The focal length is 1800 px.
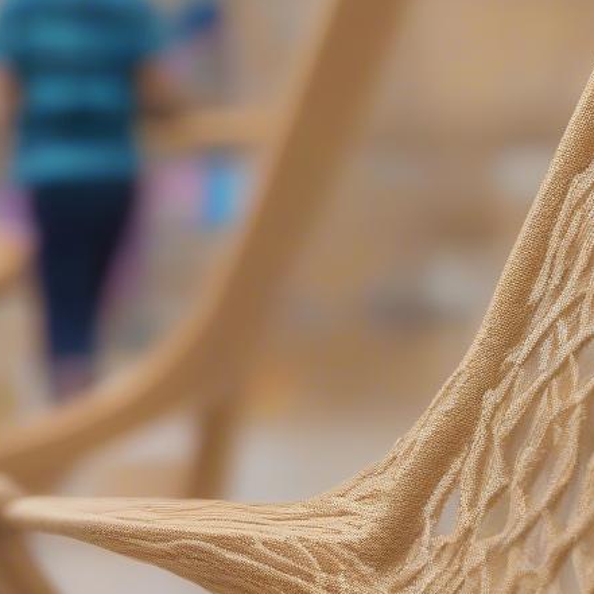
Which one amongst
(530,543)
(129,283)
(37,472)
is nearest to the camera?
(530,543)

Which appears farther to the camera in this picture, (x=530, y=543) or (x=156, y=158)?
(x=156, y=158)

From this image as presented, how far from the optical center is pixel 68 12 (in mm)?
2201

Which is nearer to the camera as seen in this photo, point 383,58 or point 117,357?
point 383,58

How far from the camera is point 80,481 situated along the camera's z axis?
2321 millimetres

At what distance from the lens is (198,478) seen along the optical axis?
1.62 m

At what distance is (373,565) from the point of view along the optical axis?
63 centimetres

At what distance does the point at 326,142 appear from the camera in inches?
60.6

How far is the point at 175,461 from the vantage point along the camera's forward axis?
6.35 feet

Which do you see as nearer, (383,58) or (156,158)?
(383,58)

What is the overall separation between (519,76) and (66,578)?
5.72ft

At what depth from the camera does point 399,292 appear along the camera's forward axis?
3500 mm

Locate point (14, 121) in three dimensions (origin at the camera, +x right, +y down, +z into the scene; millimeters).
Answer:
(-352, -218, 2264)

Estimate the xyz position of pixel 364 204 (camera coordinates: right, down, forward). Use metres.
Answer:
(0.14, -0.19, 3.64)

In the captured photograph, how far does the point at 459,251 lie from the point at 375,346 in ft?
3.79

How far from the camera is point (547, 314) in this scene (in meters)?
0.61

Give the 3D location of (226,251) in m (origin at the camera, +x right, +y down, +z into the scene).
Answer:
(-0.06, -0.04, 1.63)

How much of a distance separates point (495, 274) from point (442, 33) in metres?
2.96

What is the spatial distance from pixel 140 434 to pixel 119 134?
0.52 m

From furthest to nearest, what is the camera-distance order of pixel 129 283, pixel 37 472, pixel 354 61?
pixel 129 283
pixel 37 472
pixel 354 61

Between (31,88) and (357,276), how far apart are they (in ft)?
4.81

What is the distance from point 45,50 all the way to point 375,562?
164 centimetres

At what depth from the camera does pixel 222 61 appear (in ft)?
13.6
